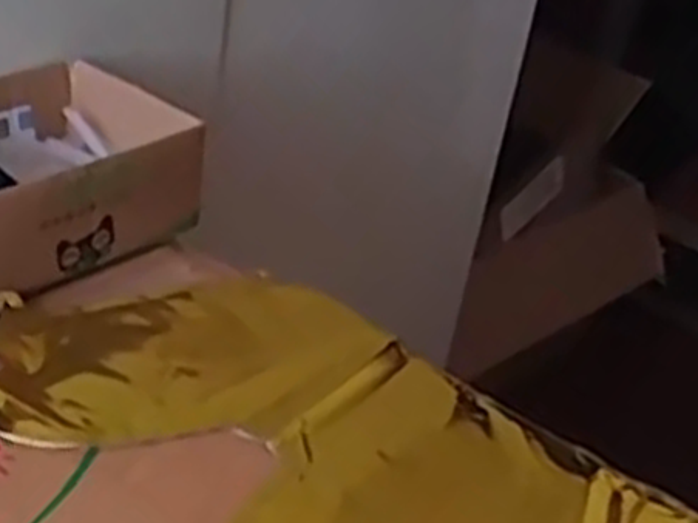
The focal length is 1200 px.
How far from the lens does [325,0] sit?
1.843 metres

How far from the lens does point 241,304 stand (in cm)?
68.3

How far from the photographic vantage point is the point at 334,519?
534 mm

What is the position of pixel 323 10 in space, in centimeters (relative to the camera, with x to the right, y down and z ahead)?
(-4.1, -38.3, 185.6)

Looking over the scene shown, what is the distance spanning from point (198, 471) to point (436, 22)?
4.456ft

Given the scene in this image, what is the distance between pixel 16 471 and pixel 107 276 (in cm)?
17.3

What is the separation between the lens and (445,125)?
1.980m

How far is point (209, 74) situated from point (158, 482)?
16.88 inches

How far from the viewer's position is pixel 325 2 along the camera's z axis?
6.054ft

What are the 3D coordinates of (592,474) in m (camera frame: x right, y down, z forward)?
(0.117, 0.103, 0.595)

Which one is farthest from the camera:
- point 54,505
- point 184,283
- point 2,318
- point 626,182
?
point 626,182

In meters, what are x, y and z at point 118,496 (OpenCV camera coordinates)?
(-0.105, 0.108, 0.536)

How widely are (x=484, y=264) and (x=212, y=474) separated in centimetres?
152.4

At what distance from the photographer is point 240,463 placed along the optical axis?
0.562m

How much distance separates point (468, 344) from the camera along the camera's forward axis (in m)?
2.198

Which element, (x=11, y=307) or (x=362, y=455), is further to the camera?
(x=11, y=307)

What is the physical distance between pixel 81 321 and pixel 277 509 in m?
0.181

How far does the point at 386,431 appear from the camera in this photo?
1.910 feet

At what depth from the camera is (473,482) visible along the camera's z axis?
56.1cm

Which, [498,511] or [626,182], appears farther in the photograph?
[626,182]

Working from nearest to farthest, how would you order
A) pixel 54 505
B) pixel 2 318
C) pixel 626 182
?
pixel 54 505, pixel 2 318, pixel 626 182

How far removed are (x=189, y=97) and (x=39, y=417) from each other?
39.2 cm
